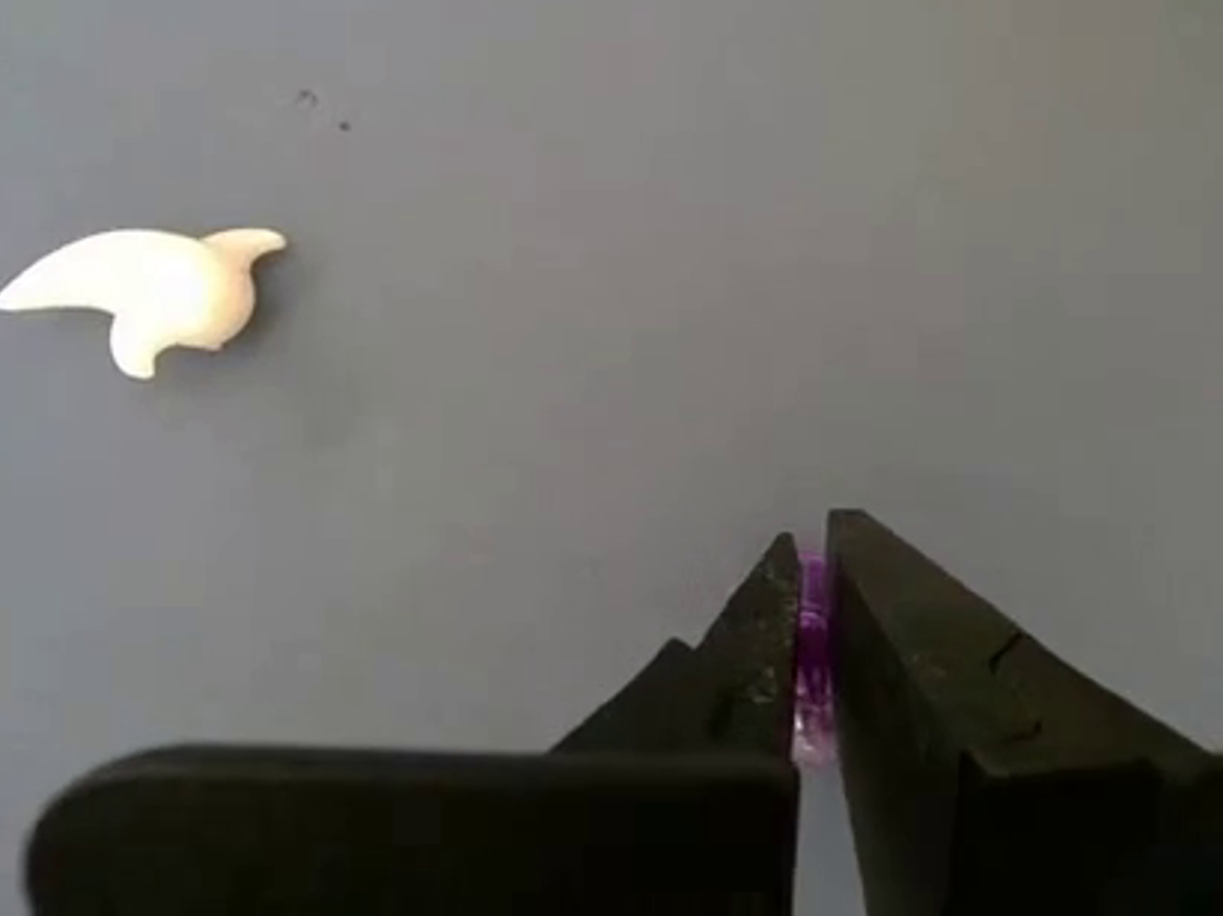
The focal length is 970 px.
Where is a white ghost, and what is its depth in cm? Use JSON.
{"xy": [144, 295], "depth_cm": 12.3}
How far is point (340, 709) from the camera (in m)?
0.120
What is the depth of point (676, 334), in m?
0.126
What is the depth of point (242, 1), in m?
0.141
